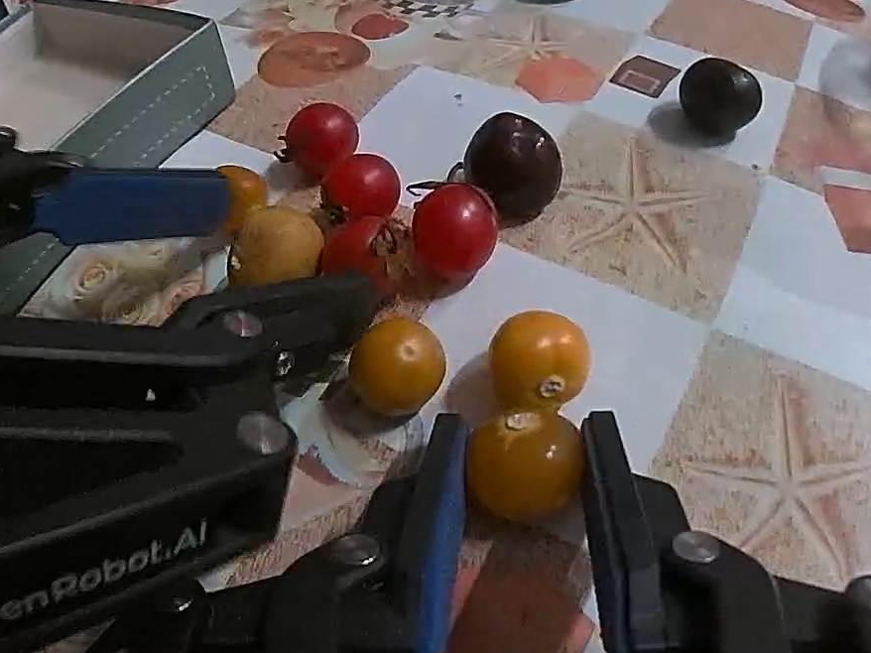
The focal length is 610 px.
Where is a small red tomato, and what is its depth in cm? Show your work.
Pixel: (323, 133)
Endpoints: (301, 169), (340, 106)
Apparent size = √((340 - 301)² + (169 - 106)²) = 74 px
True size ≈ 2.2 cm
Depth = focal length · true size / apparent size = 610 · 2.2 / 74 = 18.1 cm
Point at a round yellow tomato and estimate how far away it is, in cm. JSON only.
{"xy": [522, 460], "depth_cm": 10.7}
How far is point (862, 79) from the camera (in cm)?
21.3
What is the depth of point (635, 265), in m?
0.157
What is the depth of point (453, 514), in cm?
9.4
